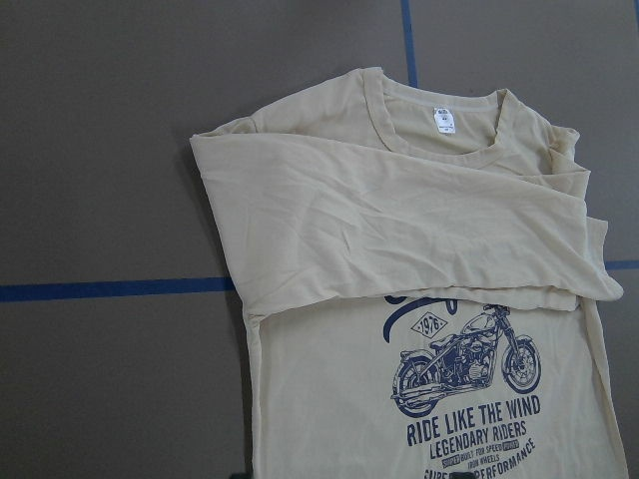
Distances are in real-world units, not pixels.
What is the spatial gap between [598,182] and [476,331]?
10.50 inches

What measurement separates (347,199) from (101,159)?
0.189m

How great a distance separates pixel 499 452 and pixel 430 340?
4.94 inches

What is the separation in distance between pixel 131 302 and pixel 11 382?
80 mm

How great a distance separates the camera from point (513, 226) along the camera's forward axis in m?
0.472

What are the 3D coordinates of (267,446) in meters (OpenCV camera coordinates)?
(-0.038, 0.147, 0.333)

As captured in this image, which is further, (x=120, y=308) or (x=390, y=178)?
(x=390, y=178)

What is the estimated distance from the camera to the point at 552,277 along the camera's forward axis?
1.556 ft

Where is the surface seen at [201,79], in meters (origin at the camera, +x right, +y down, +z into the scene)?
(-0.091, -0.125, 0.356)

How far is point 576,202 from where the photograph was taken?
49.0 cm

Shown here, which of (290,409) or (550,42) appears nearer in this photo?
(290,409)

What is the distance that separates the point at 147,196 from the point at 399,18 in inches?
11.81

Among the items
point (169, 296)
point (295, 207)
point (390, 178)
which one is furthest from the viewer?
point (390, 178)

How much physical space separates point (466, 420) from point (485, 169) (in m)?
0.243

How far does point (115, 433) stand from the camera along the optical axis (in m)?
0.295

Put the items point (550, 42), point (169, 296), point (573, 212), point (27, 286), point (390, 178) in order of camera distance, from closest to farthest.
point (27, 286), point (169, 296), point (390, 178), point (573, 212), point (550, 42)

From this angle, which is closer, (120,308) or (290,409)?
(120,308)

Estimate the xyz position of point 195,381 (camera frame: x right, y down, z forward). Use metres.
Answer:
(-0.086, 0.096, 0.321)

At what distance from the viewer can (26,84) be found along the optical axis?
30.3 centimetres

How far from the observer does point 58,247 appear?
297 mm

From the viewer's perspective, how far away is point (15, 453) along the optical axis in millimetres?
271

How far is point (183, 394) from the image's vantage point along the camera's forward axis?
1.036 ft

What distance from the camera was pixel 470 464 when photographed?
0.407 m
